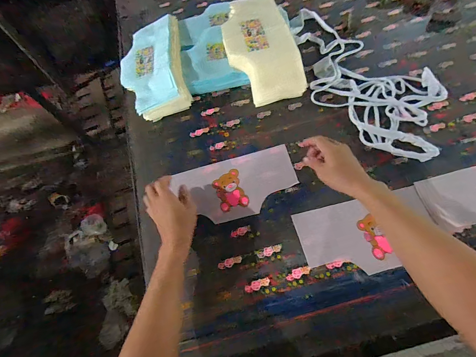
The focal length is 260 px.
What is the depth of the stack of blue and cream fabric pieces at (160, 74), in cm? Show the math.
Opposite edges: (144, 26), (162, 118)
Real size ≈ 24.0 cm
Apparent size = √((162 − 144)² + (118 − 26)²) = 94 px
Distance from the camera = focal length × real size ÷ apparent size = 260 × 24.0 ÷ 94 = 66.4 cm
